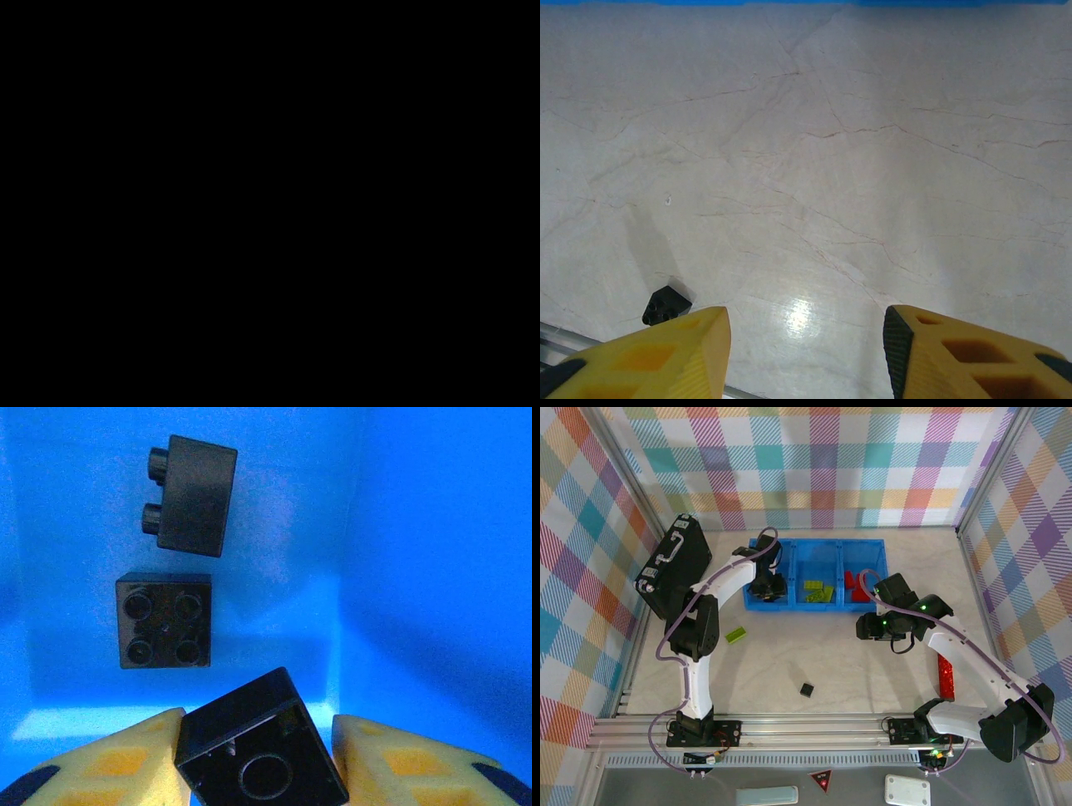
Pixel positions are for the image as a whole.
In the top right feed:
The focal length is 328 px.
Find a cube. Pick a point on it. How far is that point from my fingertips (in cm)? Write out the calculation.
Where the fingertips would meet: pixel (807, 323), depth ≈ 9.3 cm
Cube: pixel (667, 305), depth ≈ 28.7 cm
Forward = object depth − fingertip depth = 28.7 − 9.3 = 19.4 cm
Right of the fingertips ≈ -12.0 cm
Down from the fingertips ≈ 5.8 cm
Total distance = √(forward² + right² + down²) = √(19.4² + (-12.0)² + 5.8²) = 23.5 cm
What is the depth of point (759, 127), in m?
0.261
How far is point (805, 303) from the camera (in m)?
0.268
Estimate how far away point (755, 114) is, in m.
0.261
